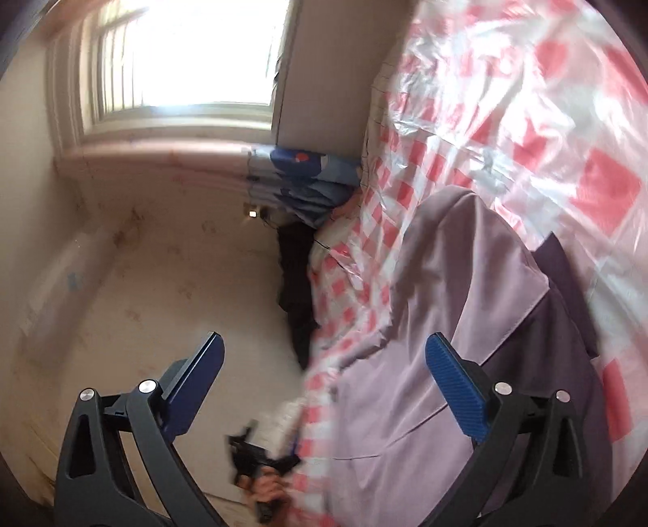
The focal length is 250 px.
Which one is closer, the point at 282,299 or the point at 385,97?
the point at 385,97

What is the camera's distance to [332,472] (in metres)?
0.449

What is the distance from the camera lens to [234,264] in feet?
4.541

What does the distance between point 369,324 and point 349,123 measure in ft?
2.362

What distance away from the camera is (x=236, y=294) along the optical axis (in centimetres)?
125.9

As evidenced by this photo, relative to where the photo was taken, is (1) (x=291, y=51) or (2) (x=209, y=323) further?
(2) (x=209, y=323)

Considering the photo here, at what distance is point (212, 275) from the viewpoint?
1317mm

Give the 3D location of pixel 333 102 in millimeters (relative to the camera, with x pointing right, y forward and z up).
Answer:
(54, 782, 602)

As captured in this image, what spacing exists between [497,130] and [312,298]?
34.34 inches

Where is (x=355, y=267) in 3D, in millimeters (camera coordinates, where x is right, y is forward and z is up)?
(118, 779, -10)

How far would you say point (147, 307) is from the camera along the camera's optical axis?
1118 mm

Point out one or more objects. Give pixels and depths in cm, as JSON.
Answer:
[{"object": "blue patterned curtain", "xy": [303, 178], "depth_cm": 94.5}]

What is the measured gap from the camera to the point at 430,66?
1.180 ft

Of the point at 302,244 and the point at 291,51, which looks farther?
the point at 302,244

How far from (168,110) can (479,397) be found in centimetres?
150.5

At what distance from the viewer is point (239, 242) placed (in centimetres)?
141.4

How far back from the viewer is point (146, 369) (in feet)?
2.988

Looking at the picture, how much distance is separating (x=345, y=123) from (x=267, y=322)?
0.962 m
